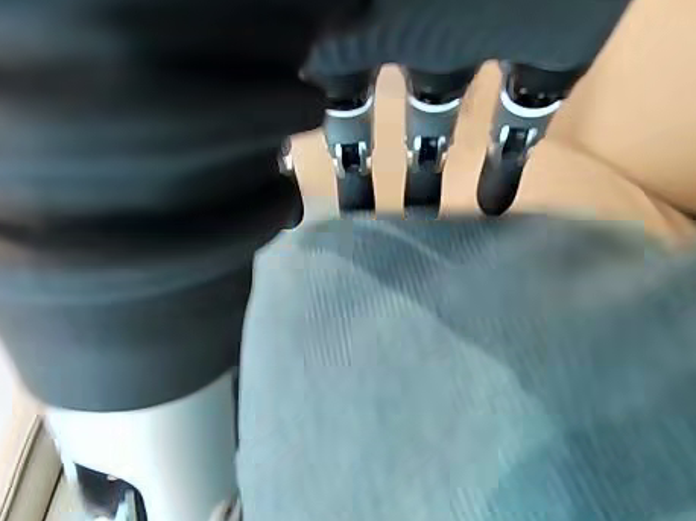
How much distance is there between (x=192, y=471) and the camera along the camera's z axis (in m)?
0.07

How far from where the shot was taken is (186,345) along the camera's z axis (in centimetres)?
6.2

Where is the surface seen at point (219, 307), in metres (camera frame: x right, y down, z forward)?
(-0.018, 0.006, 0.065)

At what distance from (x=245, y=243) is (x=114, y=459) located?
3.9cm

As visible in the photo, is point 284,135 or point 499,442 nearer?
point 284,135

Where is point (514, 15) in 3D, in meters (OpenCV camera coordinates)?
(0.025, -0.037, 0.078)

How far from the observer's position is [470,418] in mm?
146

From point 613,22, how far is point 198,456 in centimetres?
9.6

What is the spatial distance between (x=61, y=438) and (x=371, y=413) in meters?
0.10

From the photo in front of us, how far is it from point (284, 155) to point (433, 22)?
30 millimetres

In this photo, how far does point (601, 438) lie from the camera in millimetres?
135

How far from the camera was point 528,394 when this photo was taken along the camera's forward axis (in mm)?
148

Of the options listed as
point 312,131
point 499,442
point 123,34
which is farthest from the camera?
point 499,442

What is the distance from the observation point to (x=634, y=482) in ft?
0.41

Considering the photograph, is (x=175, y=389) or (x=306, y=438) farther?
(x=306, y=438)

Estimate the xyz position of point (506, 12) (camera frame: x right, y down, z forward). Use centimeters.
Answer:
(2.4, -3.7, 7.7)

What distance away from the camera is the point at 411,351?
0.532 ft

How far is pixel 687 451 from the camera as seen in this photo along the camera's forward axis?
13.0 cm

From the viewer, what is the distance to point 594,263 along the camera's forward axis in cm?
17.7

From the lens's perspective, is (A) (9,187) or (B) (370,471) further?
(B) (370,471)

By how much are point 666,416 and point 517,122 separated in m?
0.10

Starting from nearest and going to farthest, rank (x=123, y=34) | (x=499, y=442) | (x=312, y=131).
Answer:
(x=123, y=34) < (x=312, y=131) < (x=499, y=442)

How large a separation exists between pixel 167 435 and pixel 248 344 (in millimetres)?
108
